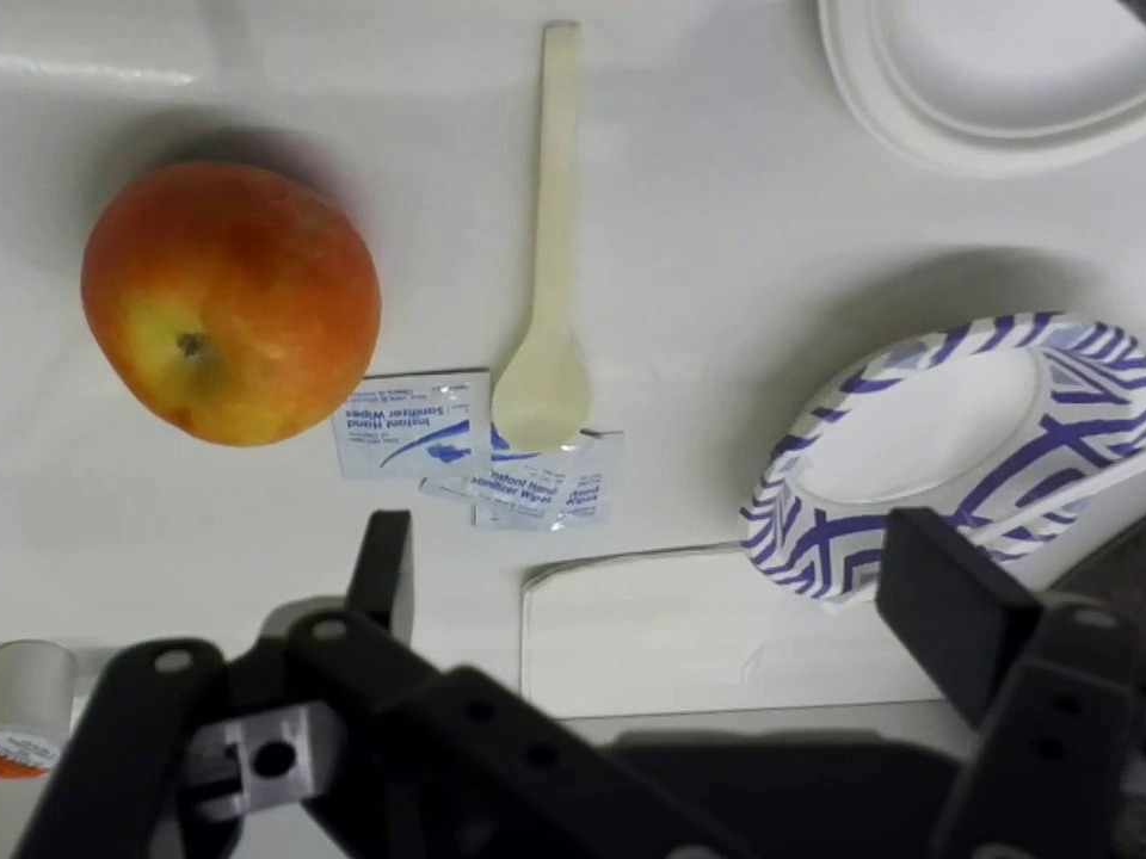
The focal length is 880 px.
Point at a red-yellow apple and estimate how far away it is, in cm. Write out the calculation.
Location: (227, 266)
Opposite edges: (94, 227), (363, 373)
Apparent span = √((363 - 94)² + (373 - 227)²) = 306 px
True span ≈ 7.6 cm
Depth = focal length × true span / apparent span = 880 × 7.6 / 306 = 21.9 cm
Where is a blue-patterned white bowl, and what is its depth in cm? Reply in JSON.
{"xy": [811, 538], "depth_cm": 36.7}
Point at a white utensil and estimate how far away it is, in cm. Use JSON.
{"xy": [541, 403], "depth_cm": 31.3}
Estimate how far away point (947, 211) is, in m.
0.279
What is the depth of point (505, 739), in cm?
8.8
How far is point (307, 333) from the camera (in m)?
0.216
